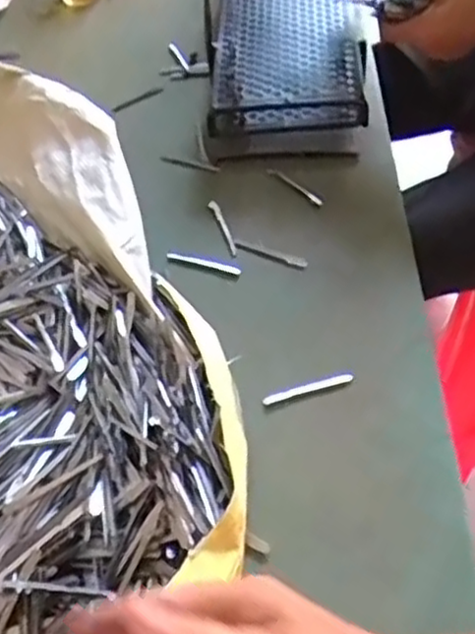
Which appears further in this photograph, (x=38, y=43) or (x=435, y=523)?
(x=38, y=43)

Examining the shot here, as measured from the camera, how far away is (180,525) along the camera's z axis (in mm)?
433

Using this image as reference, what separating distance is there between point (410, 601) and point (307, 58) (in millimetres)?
485

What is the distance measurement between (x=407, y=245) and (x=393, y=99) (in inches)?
14.45

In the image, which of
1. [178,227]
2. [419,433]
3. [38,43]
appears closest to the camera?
[419,433]

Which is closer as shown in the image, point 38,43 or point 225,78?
point 225,78

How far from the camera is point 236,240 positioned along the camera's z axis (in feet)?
2.094

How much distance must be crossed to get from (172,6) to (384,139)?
1.100ft

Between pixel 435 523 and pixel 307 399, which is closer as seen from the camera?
pixel 435 523

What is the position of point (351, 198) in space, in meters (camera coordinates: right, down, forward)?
(0.106, -0.110, 0.657)

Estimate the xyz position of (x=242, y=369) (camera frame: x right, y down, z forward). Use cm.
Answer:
(0.4, 4.0, 55.8)

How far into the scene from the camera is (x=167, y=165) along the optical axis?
0.698m

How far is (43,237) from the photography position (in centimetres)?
64.9

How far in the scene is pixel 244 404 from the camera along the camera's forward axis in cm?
52.7

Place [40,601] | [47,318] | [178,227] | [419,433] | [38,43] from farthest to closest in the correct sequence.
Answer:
1. [38,43]
2. [178,227]
3. [47,318]
4. [419,433]
5. [40,601]

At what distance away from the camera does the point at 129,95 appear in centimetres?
84.2

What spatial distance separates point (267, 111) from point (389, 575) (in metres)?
0.425

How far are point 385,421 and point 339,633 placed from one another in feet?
0.708

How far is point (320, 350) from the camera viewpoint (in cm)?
55.9

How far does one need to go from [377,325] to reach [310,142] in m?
0.217

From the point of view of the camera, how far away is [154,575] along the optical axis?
17.06 inches

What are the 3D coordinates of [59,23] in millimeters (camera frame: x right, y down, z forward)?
(-233, -384, 909)

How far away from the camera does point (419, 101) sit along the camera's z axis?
33.82 inches
